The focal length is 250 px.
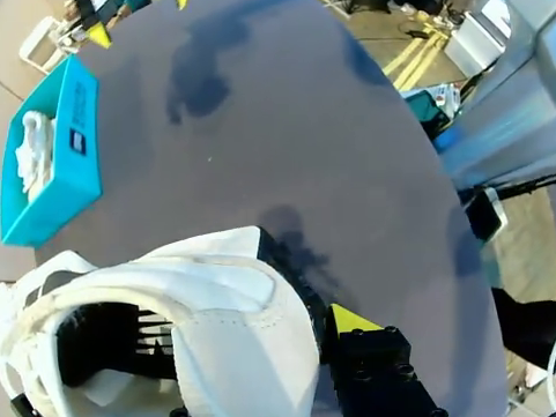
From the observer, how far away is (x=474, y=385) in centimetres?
30.3

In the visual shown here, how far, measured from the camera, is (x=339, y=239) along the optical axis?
37.9cm

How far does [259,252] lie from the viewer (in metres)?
0.117

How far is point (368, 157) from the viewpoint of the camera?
1.317ft

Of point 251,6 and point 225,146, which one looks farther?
point 251,6

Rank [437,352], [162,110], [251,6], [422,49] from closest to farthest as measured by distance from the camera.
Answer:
[437,352], [162,110], [251,6], [422,49]

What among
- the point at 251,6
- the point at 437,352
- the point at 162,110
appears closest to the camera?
the point at 437,352

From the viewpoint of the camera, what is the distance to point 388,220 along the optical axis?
0.381 m

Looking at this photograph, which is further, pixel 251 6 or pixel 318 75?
pixel 251 6

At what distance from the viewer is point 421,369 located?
0.327 m

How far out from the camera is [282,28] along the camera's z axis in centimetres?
46.7

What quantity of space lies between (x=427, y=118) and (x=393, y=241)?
906 millimetres

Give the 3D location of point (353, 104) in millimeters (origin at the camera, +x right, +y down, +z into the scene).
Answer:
(138, -200, 421)

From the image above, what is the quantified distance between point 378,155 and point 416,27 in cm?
203.4

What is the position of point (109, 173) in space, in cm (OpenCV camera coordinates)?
(-35.4, -7.2, 41.8)

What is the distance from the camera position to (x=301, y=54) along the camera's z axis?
0.448 metres

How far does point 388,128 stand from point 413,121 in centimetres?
6.4

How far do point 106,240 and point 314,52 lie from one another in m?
0.574

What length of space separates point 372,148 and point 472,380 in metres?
0.564

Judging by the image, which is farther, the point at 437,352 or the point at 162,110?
the point at 162,110

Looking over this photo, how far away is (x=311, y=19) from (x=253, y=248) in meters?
0.612

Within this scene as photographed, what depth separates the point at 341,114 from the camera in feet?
1.371

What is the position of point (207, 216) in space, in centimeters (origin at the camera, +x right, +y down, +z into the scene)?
(-11.7, 1.3, 39.4)
